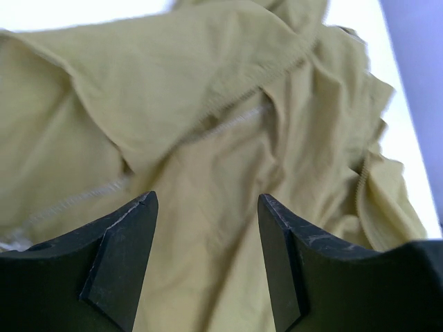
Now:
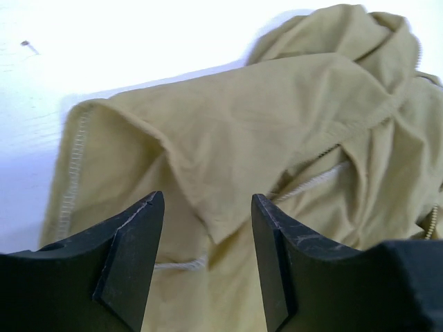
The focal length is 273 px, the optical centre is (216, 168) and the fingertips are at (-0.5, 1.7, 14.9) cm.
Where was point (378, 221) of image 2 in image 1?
[308, 163]
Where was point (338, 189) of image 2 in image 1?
[262, 129]
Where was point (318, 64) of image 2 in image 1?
[226, 7]
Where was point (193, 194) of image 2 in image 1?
[105, 122]
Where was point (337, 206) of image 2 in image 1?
[260, 142]
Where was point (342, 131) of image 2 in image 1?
[260, 74]
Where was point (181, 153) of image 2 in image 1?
[93, 88]
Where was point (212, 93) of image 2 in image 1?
[125, 33]
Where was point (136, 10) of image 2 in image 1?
out of view
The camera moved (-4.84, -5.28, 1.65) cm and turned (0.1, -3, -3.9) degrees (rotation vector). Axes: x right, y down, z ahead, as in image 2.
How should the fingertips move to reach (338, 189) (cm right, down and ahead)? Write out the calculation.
Same point in image 1: (262, 129)
Lens distortion: small
Corrected for the turn = (262, 129) rotated by (-0.1, 3, 3.9) degrees = (279, 133)
Shift in x = 279 - 338 = -59 px
Pixels from centre = 279 - 216 = 63 px
Depth = (focal length * move right - pixels from centre * move ahead) / shift = (273 * (-4.84) - 63 * 1.65) / (-59) = (-1321.32 - 103.95) / (-59) = -1425.27 / (-59) = 24.2 cm
Right of the camera = (x - centre x) * depth / focal length = (338 - 216) * 24.2 / 273 = 10.8 cm
Down from the camera = (y - centre y) * depth / focal length = (189 - 168) * 24.2 / 273 = 1.9 cm
Offset = (right, down, depth) - fingertips = (10.8, 1.9, 24.2) - (-0.5, 1.7, 14.9) = (11.3, 0.2, 9.3) cm
Is that point where the fingertips would close? no
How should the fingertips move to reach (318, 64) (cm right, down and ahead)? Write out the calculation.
Same point in image 1: (226, 7)
Lens distortion: small
Corrected for the turn = (226, 7) rotated by (-0.1, 3, 3.9) degrees = (251, 8)
Shift in x = 251 - 318 = -67 px
Pixels from centre = 251 - 216 = 35 px
Depth = (focal length * move right - pixels from centre * move ahead) / shift = (273 * (-4.84) - 35 * 1.65) / (-67) = (-1321.32 - 57.75) / (-67) = -1379.07 / (-67) = 20.6 cm
Right of the camera = (x - centre x) * depth / focal length = (318 - 216) * 20.6 / 273 = 7.7 cm
Down from the camera = (y - centre y) * depth / focal length = (64 - 168) * 20.6 / 273 = -7.8 cm
Offset = (right, down, depth) - fingertips = (7.7, -7.8, 20.6) - (-0.5, 1.7, 14.9) = (8.2, -9.5, 5.7) cm
Is that point where the fingertips would close? no
